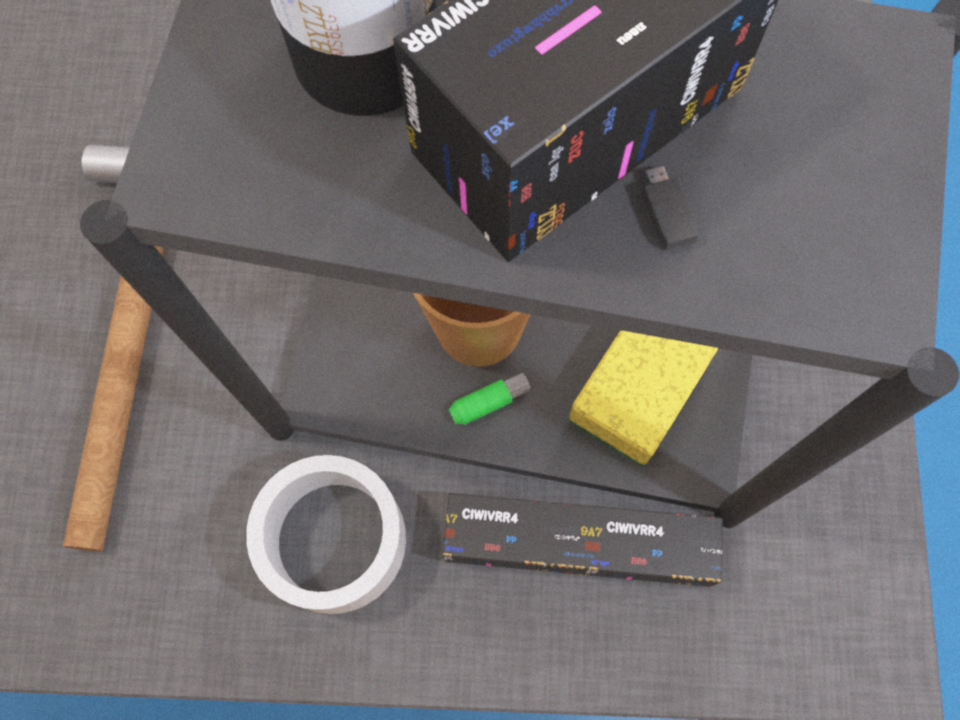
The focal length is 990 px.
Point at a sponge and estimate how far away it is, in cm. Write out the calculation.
Position in the image: (638, 392)
Endpoints: (602, 360), (680, 408)
Apparent size = √((680 - 602)² + (408 - 360)²) = 92 px
True size ≈ 5.9 cm
Depth = focal length × true size / apparent size = 990 × 5.9 / 92 = 63.5 cm
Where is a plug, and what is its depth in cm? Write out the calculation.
Position in the image: (488, 399)
Endpoints: (452, 416), (527, 380)
Apparent size = √((527 - 452)² + (416 - 380)²) = 83 px
True size ≈ 5.7 cm
Depth = focal length × true size / apparent size = 990 × 5.7 / 83 = 68.0 cm
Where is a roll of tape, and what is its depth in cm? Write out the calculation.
Position in the image: (283, 501)
Endpoints: (256, 498), (398, 570)
Apparent size = √((398 - 256)² + (570 - 498)²) = 159 px
True size ≈ 10.1 cm
Depth = focal length × true size / apparent size = 990 × 10.1 / 159 = 62.9 cm
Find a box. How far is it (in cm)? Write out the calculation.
Position in the image: (583, 540)
Endpoints: (445, 527), (721, 553)
Apparent size = √((721 - 445)² + (553 - 527)²) = 277 px
True size ≈ 17.5 cm
Depth = focal length × true size / apparent size = 990 × 17.5 / 277 = 62.5 cm
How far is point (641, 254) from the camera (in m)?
0.370
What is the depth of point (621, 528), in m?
0.629
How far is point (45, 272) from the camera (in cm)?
72.9
